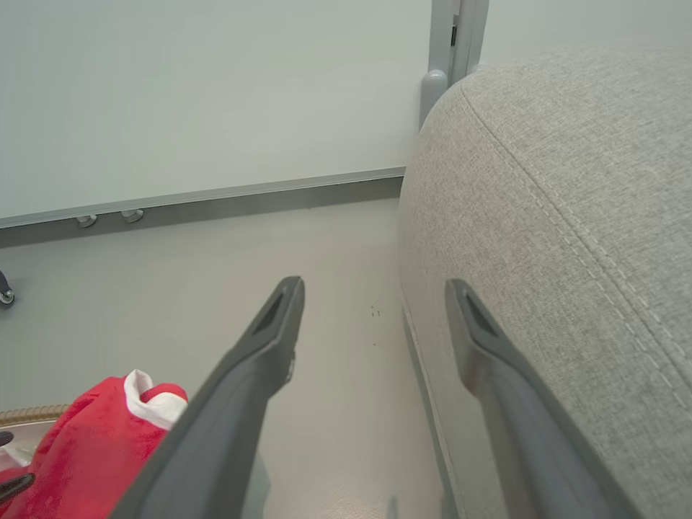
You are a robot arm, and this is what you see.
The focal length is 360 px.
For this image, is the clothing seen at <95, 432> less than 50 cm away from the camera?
Yes
